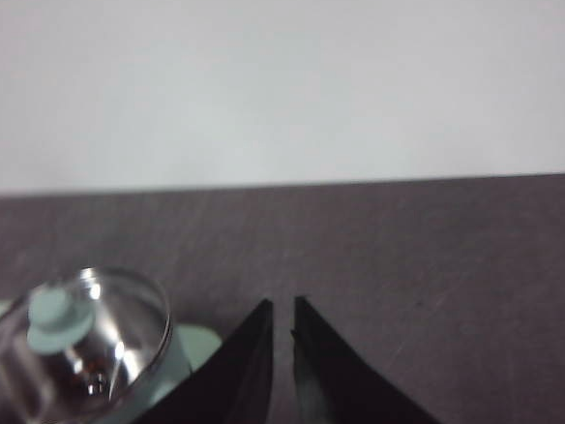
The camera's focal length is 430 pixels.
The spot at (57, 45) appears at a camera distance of 692mm.
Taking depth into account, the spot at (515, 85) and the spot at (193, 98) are 496mm apart.
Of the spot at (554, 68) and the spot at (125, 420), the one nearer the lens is the spot at (125, 420).
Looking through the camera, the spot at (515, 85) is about 645mm away.
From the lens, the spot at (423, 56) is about 636mm away.
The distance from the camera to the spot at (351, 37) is 632mm.
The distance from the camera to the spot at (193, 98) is 719mm.
